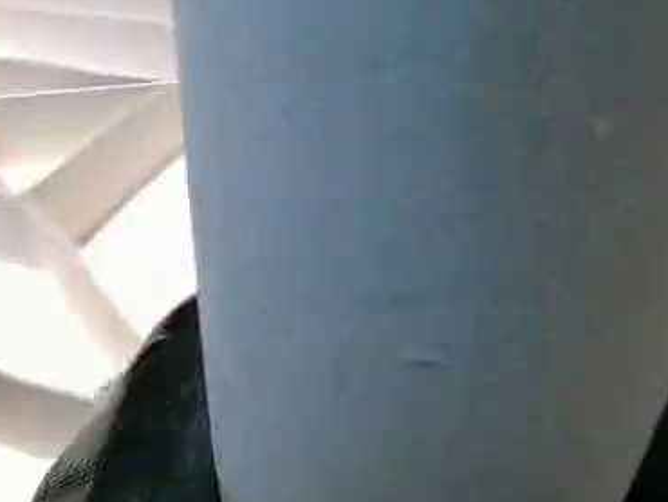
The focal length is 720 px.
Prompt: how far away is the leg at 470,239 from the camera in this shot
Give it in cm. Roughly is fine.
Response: 5 cm.

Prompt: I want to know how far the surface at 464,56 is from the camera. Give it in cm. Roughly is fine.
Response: 4 cm.

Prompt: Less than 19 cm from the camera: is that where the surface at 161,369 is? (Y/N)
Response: Y.

